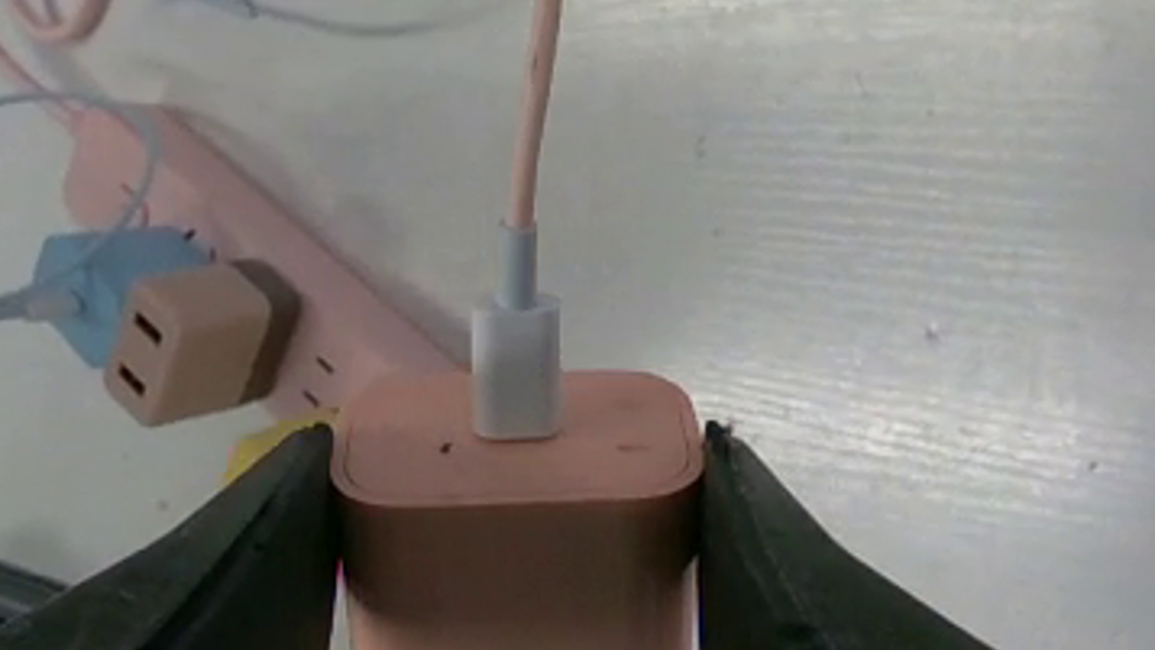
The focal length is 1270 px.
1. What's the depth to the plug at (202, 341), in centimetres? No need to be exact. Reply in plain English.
Measured from the camera, the plug at (202, 341) is 35 centimetres away.
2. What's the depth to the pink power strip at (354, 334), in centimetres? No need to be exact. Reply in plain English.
Measured from the camera, the pink power strip at (354, 334) is 37 centimetres away.
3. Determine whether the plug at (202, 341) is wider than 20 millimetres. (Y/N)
Y
